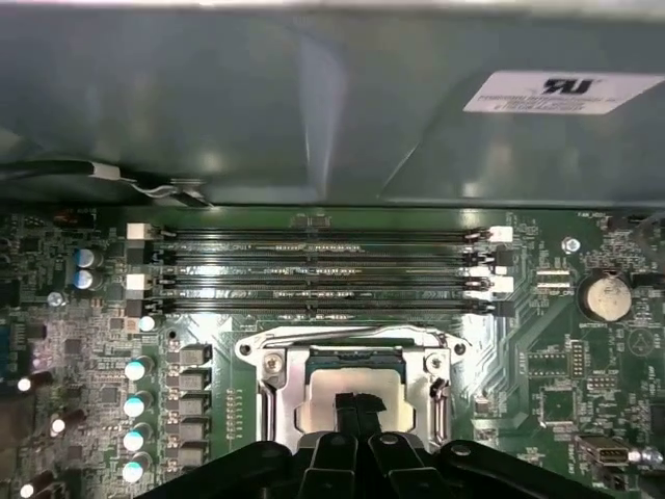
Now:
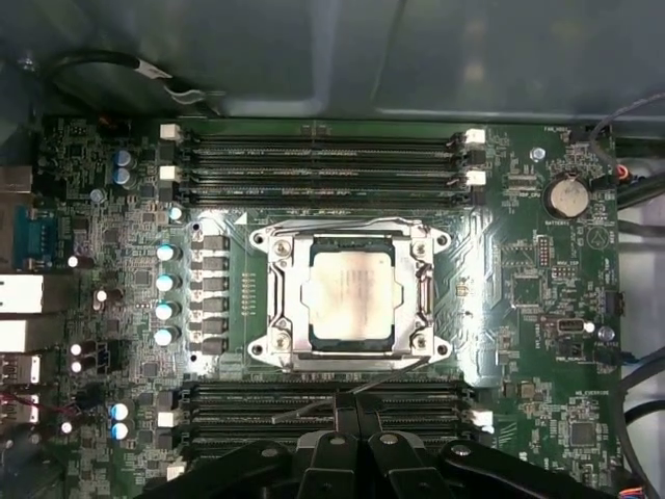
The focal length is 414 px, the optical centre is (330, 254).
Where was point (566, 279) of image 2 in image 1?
[604, 391]
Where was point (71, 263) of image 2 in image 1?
[24, 387]
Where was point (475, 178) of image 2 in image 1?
[501, 285]
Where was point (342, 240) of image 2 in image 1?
[343, 352]
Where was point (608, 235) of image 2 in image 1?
[652, 339]
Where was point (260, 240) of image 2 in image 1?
[247, 351]
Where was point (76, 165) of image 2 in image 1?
[32, 262]
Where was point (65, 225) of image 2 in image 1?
[19, 333]
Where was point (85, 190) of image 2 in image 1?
[43, 292]
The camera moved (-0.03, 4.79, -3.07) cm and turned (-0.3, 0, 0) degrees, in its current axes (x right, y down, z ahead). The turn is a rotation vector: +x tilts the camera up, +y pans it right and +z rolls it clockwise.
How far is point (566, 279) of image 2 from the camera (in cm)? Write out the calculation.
Match in image 1: (604, 391)
Lens distortion: small
Without the rotation = (604, 391) rotated by (0.3, 0, 0) degrees = (604, 389)
Disparity in y = 389 - 279 = 110 px
Pixels from centre = 389 - 254 = 135 px
Depth = (focal length · move down - pixels from centre · move ahead) / disparity = (414 · 4.79 - 135 · (-3.07)) / 110 = (1983.06 - (-414.45)) / 110 = 2397.51 / 110 = 21.8 cm
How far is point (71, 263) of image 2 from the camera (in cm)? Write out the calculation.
Match in image 1: (24, 387)
Lens distortion: small
Without the rotation = (24, 387) rotated by (0.3, 0, 0) degrees = (25, 385)
Disparity in y = 385 - 263 = 122 px
Pixels from centre = 385 - 254 = 131 px
Depth = (focal length · move down - pixels from centre · move ahead) / disparity = (414 · 4.79 - 131 · (-3.07)) / 122 = (1983.06 - (-402.17)) / 122 = 2385.23 / 122 = 19.6 cm
